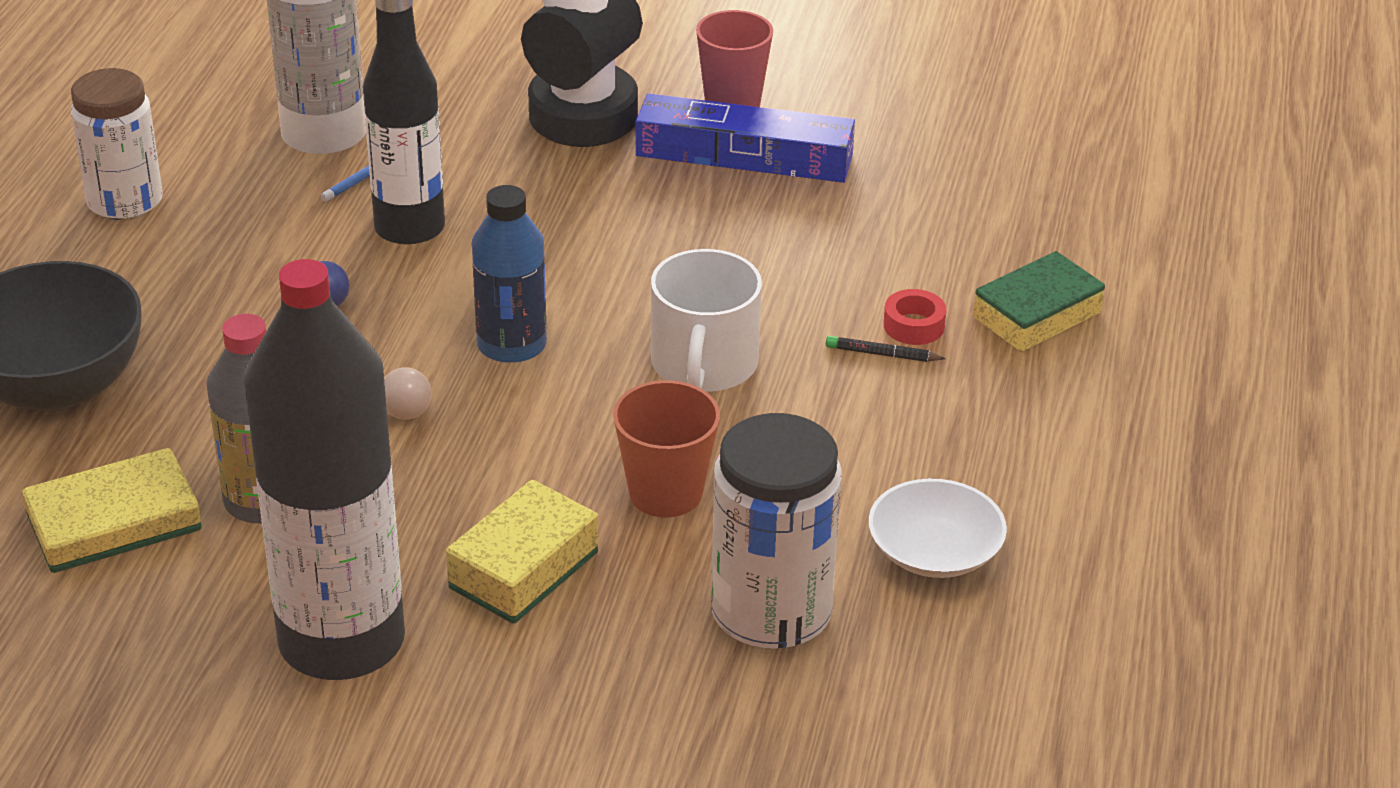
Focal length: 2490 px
- Any idea how far the ball at x=406, y=393 is from the spot at pixel x=602, y=186 (metres)?
- It's about 0.36 meters.
- Not the pixel distance, the real one: how far is the mug at x=701, y=336 from the spot at pixel x=118, y=78 (metres)?
- They're about 0.56 meters apart.
- What distance is the spot at pixel x=602, y=186 from the camera at (metres)?
- The spot at pixel x=602, y=186 sits about 2.16 meters away.
- I need the actual distance from the spot at pixel x=695, y=676 to the bottle at x=509, y=279, not the on-screen one. Use metres.
- Just about 0.38 meters.
- Tell me the distance from the camera to the mug at x=701, y=336. Use metres.
- 1.89 meters or so.
- Need depth of the ball at x=406, y=393 from the camera. Use metres.
- Estimated at 1.88 meters.
- How far off is the bottle at x=509, y=279 from whoever took this picture (metres)?
- I'd estimate 1.91 meters.
- What's the range from the camera to the spot at pixel x=695, y=676 (metres)?
- Somewhere near 1.70 meters.
